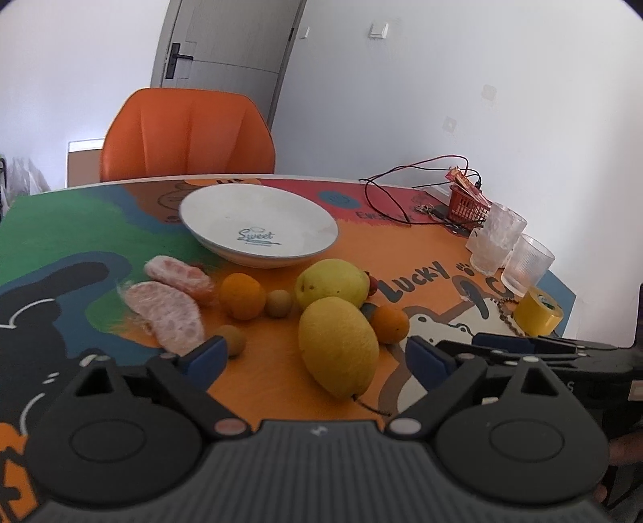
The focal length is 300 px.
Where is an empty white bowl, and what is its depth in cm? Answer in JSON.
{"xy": [256, 225], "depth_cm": 40.8}
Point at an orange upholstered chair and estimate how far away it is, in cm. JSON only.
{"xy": [186, 134], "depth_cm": 70.1}
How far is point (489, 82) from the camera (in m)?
0.751
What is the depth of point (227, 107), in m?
0.725
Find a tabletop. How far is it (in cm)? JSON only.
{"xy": [282, 386], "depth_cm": 21.8}
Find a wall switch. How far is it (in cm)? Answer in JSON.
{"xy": [379, 30], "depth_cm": 104.5}
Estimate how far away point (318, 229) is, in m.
0.406
